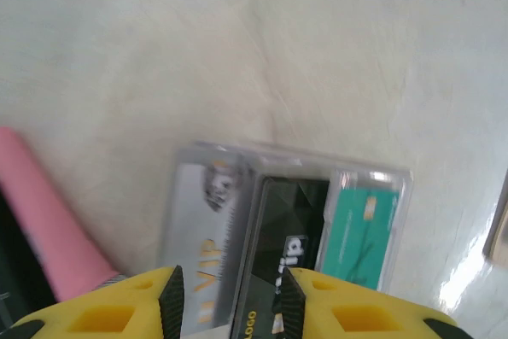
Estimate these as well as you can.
### Measuring the pink tube at (38, 201)'s sideways offset from the gripper along the camera's right-to-left axis, is it positive or negative?
[a] positive
[b] negative
[a]

### If the silver card at (205, 235) were pushed toward the right edge of the photo, would it get horizontally farther from the black card at (290, 243)?
[a] yes
[b] no
[b]

### Would you agree or disagree that, from the camera's view, the pink tube at (38, 201) is not on the gripper's right?
[a] disagree
[b] agree
[b]

### In the camera view, which side of the teal card at (359, 235), left or right, faces away from the gripper?
[a] left
[b] right
[b]

### If the arm must stay on the far side of the silver card at (205, 235) from the black card at (290, 243), which side of the silver card at (205, 235) should it be on, right or left?
[a] right
[b] left
[b]

